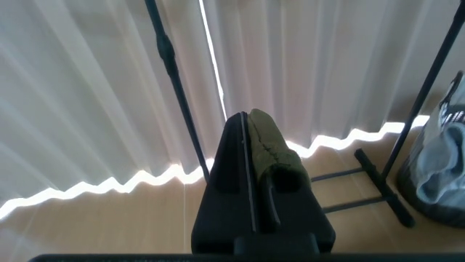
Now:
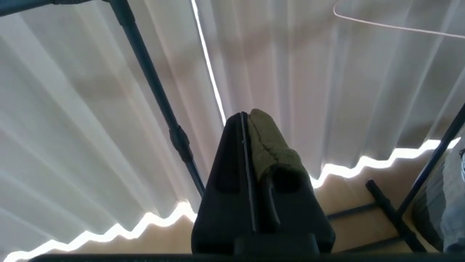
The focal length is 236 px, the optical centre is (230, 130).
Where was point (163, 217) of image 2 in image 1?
[155, 176]
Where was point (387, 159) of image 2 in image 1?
[377, 131]
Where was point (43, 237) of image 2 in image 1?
[41, 184]
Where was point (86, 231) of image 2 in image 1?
[82, 181]
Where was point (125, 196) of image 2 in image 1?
[119, 147]
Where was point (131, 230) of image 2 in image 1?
[123, 184]
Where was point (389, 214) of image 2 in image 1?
[373, 178]
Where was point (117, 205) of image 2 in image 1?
[111, 157]
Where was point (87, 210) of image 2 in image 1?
[82, 159]
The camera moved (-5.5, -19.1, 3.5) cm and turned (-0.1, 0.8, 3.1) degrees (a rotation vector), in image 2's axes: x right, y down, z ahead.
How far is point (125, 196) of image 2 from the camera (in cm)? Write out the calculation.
Match in image 1: (119, 147)
Lens distortion: small
Corrected for the turn = (119, 147) rotated by (0.1, -0.8, -3.1) degrees = (116, 153)
Shift in y = 153 - 196 = -43 px
Pixels from centre = 153 - 130 = 23 px
Depth = (focal length × move down - pixels from centre × move ahead) / shift = (236 × (-19.1) - 23 × 3.5) / (-43) = (-4507.6 - 80.5) / (-43) = -4588.1 / (-43) = 106.7 cm
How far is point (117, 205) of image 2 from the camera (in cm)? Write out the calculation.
Match in image 1: (111, 157)
Lens distortion: small
Corrected for the turn = (111, 157) rotated by (0.1, -0.8, -3.1) degrees = (109, 163)
Shift in y = 163 - 205 = -42 px
Pixels from centre = 163 - 130 = 33 px
Depth = (focal length × move down - pixels from centre × move ahead) / shift = (236 × (-19.1) - 33 × 3.5) / (-42) = (-4507.6 - 115.5) / (-42) = -4623.1 / (-42) = 110.1 cm
